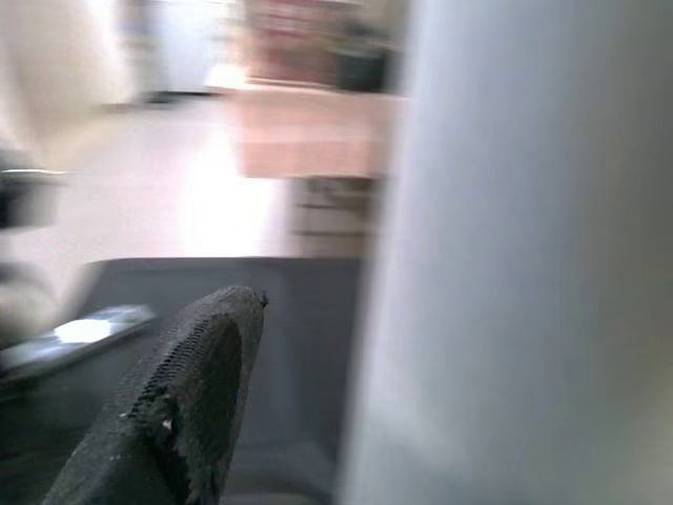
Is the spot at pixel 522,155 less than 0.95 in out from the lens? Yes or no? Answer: no
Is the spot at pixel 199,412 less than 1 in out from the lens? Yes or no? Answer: no
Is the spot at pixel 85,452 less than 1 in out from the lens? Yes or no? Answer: no
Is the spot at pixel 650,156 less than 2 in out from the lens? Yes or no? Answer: yes
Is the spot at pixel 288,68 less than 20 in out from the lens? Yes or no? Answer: no
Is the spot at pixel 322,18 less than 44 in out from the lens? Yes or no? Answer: yes
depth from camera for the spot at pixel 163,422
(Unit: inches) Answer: 2.4 in
